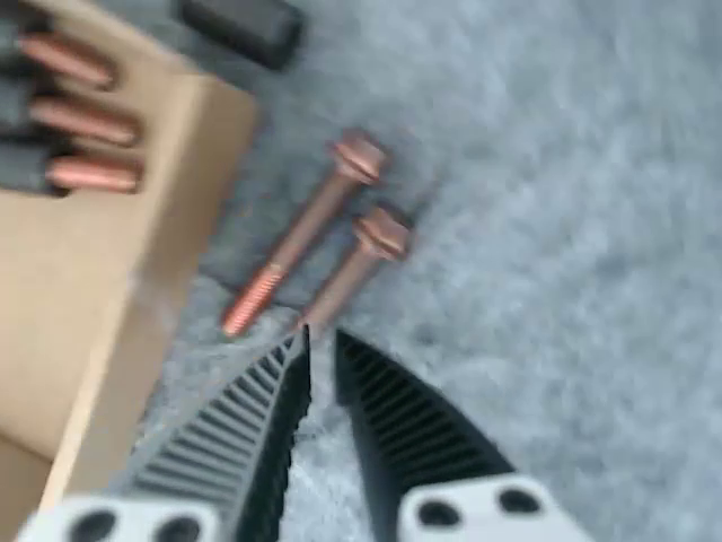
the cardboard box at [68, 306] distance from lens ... 17.8 centimeters.
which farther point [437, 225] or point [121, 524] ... Point [437, 225].
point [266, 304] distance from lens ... 16.7 centimeters.
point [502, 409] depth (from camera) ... 16.4 centimeters.
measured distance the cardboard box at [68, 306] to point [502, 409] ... 15.0 centimeters.
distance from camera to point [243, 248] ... 16.9 centimeters.
